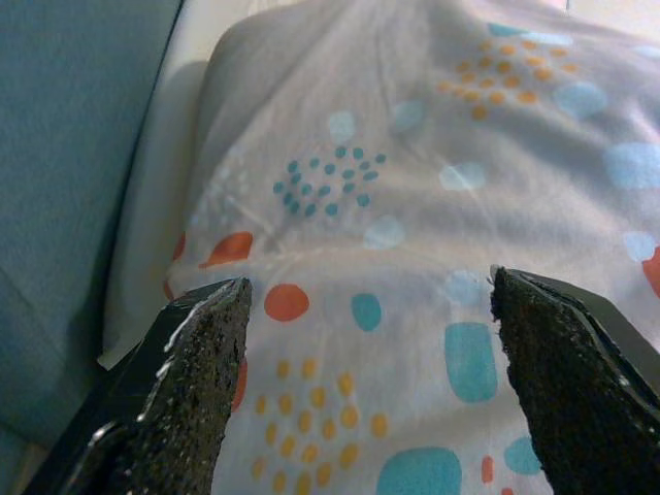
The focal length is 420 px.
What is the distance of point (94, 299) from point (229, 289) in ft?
0.927

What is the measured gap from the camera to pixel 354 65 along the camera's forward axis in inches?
10.67

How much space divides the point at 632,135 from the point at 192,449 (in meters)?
0.206

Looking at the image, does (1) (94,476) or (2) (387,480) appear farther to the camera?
(2) (387,480)

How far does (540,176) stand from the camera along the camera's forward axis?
0.186 meters

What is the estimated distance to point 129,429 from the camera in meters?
0.058

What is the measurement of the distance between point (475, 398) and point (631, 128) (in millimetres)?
136

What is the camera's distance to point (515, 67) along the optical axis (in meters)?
0.220

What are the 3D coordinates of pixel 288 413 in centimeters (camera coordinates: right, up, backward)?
(-1.8, -7.1, -17.8)

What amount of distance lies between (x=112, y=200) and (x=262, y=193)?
172 millimetres

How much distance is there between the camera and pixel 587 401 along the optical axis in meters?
0.069

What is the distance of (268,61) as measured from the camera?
306mm

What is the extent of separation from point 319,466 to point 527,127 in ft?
0.585

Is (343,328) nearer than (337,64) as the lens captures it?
Yes

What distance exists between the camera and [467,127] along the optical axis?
21.4 cm

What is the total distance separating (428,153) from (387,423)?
0.134 meters

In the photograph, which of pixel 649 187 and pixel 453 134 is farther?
pixel 453 134

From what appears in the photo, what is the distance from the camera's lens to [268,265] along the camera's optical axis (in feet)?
0.702

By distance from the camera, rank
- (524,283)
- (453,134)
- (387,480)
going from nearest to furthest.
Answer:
(524,283) → (387,480) → (453,134)

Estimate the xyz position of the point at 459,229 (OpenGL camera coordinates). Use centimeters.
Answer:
(5.8, 0.9, -18.7)

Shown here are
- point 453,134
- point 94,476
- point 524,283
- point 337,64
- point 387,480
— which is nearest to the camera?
point 94,476

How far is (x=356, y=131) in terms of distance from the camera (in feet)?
0.802

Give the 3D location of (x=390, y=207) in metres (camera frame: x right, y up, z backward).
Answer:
(0.030, 0.020, -0.207)
